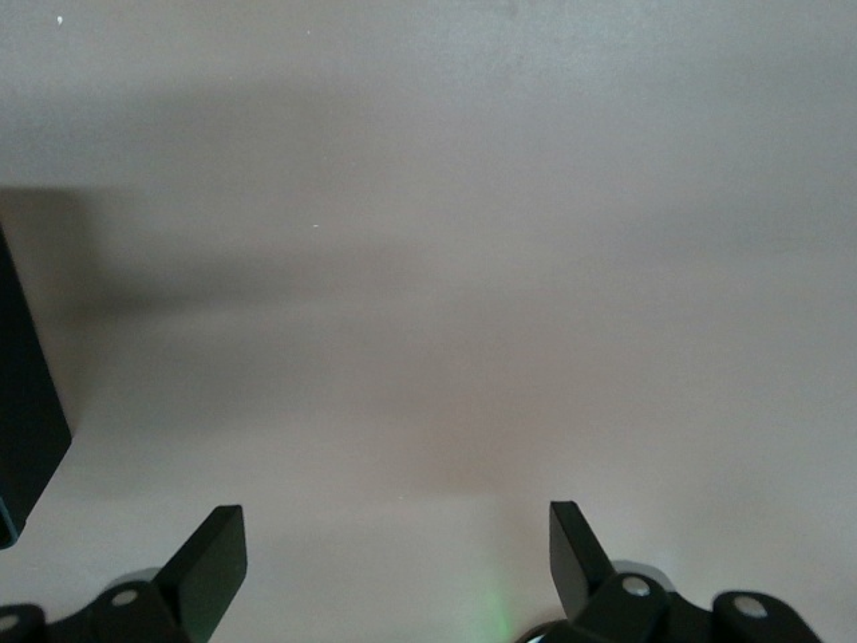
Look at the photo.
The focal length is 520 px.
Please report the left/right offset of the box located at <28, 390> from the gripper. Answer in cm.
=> 28.8 centimetres to the left
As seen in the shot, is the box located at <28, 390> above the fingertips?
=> yes
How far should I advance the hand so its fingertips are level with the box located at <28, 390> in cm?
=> 22.2 centimetres
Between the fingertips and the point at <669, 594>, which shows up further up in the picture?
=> the fingertips
